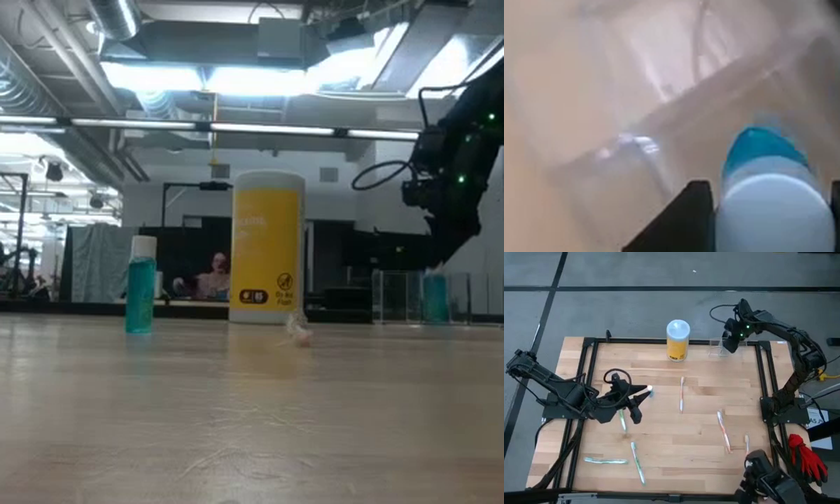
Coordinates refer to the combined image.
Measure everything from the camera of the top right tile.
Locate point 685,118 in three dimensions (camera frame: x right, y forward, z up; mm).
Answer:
(5, 197, 3)

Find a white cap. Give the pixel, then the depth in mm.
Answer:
[775, 227], 95 mm

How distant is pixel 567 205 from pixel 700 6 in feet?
0.284

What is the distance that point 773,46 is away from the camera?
192 millimetres

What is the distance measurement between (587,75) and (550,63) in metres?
0.014

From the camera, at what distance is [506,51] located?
205mm

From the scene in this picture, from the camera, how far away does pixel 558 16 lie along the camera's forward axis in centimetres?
20.2

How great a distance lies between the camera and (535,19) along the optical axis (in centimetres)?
20.3

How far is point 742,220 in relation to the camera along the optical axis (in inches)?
3.75

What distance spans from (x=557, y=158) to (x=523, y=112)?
0.021 metres

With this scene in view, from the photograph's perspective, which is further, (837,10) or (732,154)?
(837,10)

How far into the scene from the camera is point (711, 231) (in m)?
0.089

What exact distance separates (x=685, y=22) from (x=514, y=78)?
0.065 m

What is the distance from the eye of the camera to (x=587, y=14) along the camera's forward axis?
201mm

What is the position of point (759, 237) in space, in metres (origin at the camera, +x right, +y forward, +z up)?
(0.016, 0.095, -0.019)

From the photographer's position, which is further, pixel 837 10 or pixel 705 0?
pixel 705 0

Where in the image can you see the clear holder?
(609, 33)

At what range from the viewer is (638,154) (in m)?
0.200

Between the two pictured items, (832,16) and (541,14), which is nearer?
(832,16)
